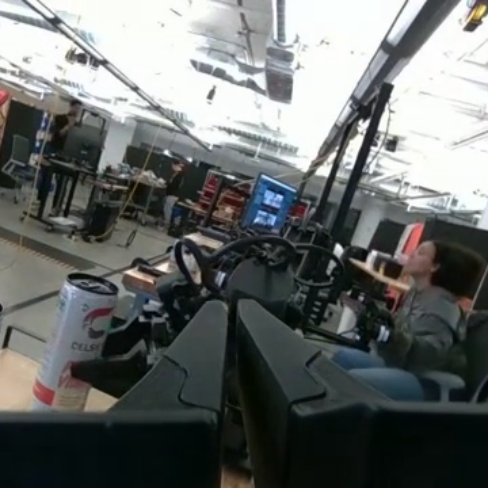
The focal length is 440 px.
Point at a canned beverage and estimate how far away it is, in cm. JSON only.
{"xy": [90, 293], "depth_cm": 41.8}
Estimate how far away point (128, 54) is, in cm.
517.8
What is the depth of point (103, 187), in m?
5.54
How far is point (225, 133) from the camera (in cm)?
527.1
